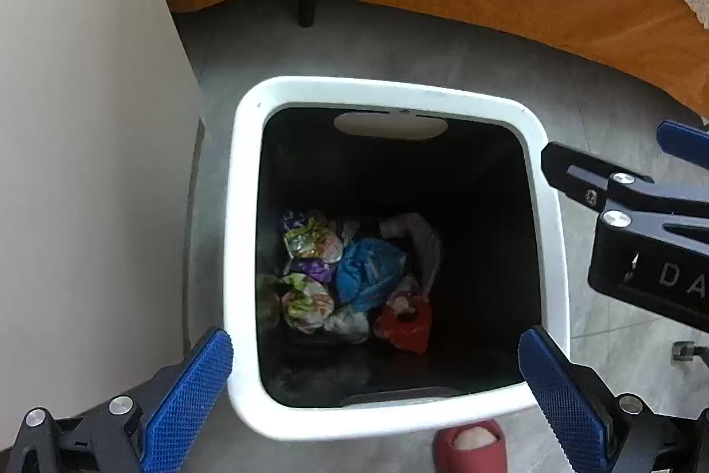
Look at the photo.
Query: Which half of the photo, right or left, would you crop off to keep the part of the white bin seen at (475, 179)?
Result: Left.
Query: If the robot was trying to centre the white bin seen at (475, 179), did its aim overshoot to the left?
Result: Yes.
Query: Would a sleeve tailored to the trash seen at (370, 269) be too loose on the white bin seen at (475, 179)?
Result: No.
